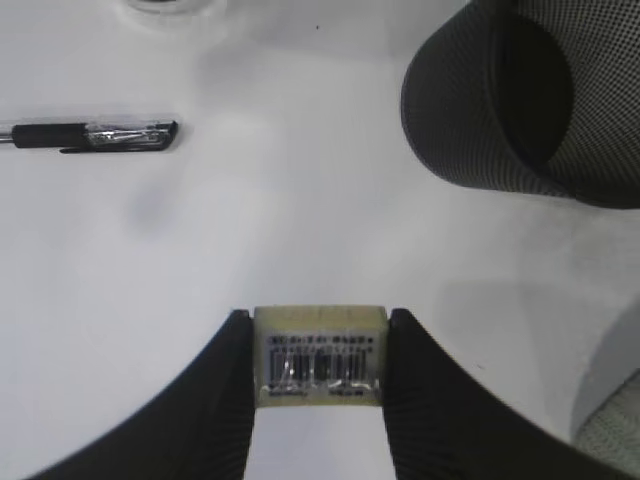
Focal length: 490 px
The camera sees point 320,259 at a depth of twenty-four centimetres.
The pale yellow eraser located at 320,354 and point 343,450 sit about sixteen centimetres from each other.
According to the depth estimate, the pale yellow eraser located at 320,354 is eleven centimetres from the camera.
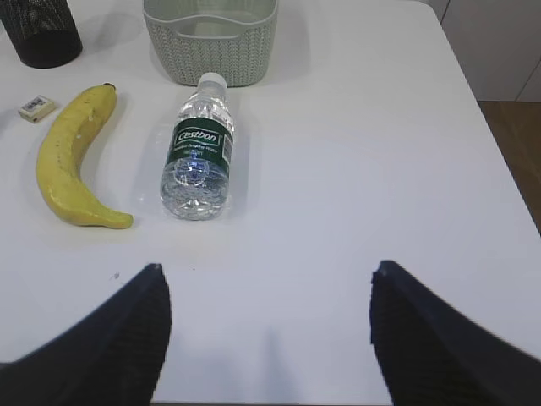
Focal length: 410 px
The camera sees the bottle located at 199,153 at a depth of thirty-seven centimetres.
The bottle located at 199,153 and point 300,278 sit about fourteen centimetres from each other.
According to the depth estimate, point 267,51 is forty-nine centimetres from the camera.
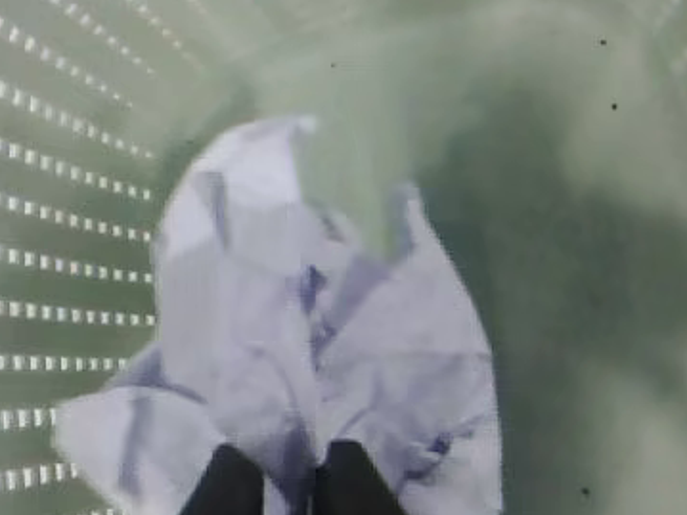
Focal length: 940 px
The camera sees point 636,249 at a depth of twenty-one centimetres.
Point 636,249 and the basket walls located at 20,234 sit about thirteen centimetres from each other.
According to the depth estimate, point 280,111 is twenty-three centimetres from the camera.
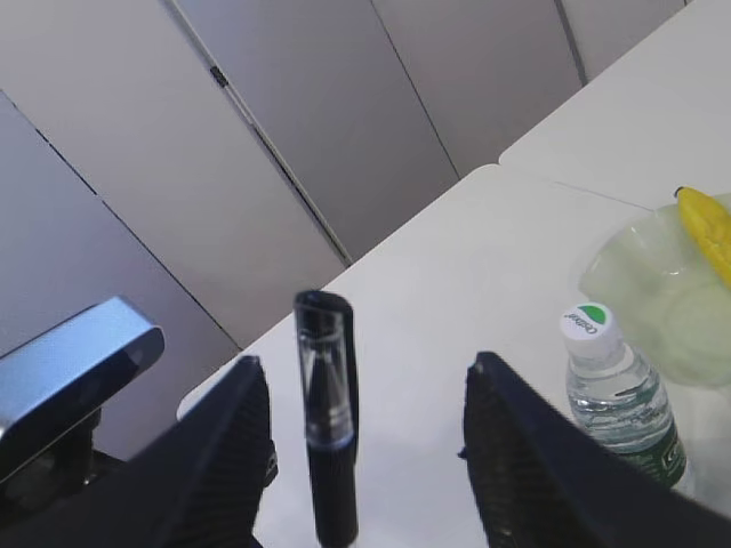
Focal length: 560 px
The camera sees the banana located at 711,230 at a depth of fifty-one centimetres.
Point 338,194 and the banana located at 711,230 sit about one hundred one centimetres from each other.
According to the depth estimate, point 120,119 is one hundred twenty-two centimetres from the camera.
